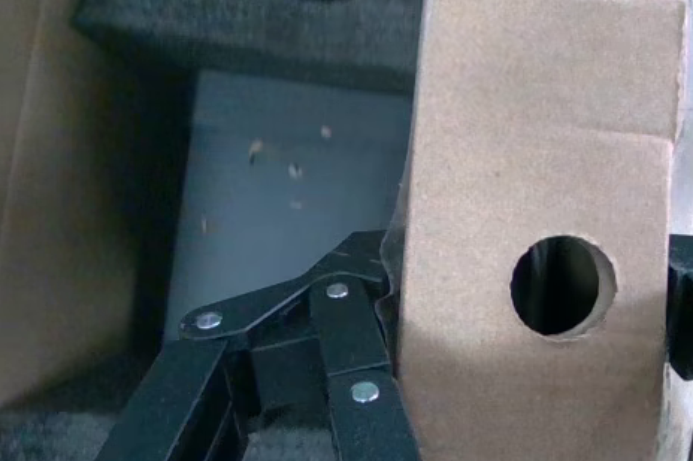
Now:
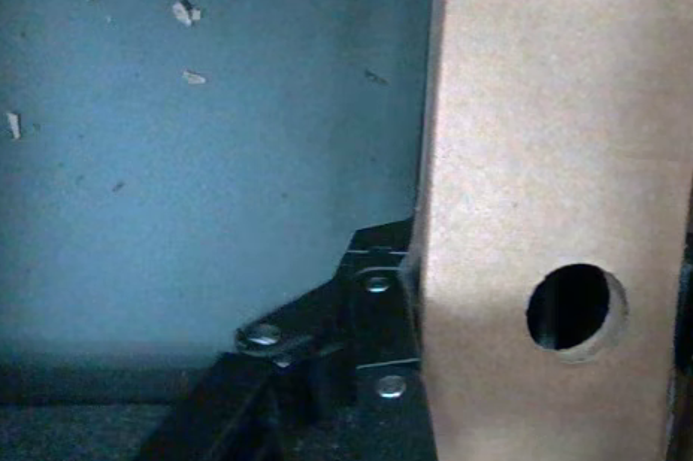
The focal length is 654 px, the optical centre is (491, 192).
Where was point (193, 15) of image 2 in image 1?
[299, 172]
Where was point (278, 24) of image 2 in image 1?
[341, 177]
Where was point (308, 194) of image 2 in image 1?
hidden
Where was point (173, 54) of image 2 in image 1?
[287, 192]
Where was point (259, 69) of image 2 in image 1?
[329, 200]
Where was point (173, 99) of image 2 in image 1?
[284, 214]
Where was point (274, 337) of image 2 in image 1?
on the gripper
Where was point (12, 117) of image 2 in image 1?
[203, 222]
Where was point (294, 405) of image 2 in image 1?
on the gripper
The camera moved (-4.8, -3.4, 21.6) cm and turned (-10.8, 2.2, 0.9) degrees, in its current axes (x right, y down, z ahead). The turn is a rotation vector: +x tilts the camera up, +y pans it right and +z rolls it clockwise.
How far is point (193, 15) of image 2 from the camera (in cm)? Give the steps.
Match in image 1: (299, 172)
Lens distortion: small
Without the rotation = (299, 172) rotated by (10.8, -2.2, -0.9) degrees = (265, 49)
Shift in x = 265 - 193 = 72 px
Pixels from centre = 265 - 491 = -226 px
Depth = (focal length * move right - pixels from centre * move ahead) / shift = (654 * (-4.8) - (-226) * 21.6) / 72 = (-3139.2 - (-4881.6)) / 72 = 1742.4 / 72 = 24.2 cm
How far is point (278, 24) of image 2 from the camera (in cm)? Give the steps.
Match in image 1: (341, 177)
Lens distortion: small
Without the rotation = (341, 177) rotated by (10.8, -2.2, -0.9) degrees = (309, 54)
Shift in x = 309 - 278 = 31 px
Pixels from centre = 309 - 491 = -182 px
Depth = (focal length * move right - pixels from centre * move ahead) / shift = (654 * (-4.8) - (-182) * 21.6) / 31 = (-3139.2 - (-3931.2)) / 31 = 792 / 31 = 25.5 cm
